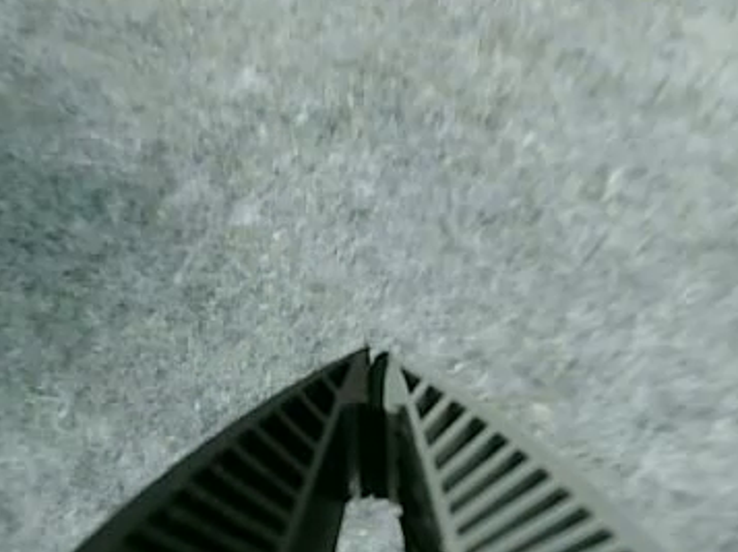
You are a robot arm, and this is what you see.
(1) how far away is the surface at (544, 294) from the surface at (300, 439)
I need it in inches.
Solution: 5.0
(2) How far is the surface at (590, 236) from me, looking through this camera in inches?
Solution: 9.1
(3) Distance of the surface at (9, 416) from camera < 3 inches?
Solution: no
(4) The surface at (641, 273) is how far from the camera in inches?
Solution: 9.0
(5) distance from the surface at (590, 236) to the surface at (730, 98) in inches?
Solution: 2.2
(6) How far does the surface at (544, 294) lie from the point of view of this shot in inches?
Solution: 9.0
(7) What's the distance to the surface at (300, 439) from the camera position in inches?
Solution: 4.4
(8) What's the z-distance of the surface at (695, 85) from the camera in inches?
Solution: 9.6
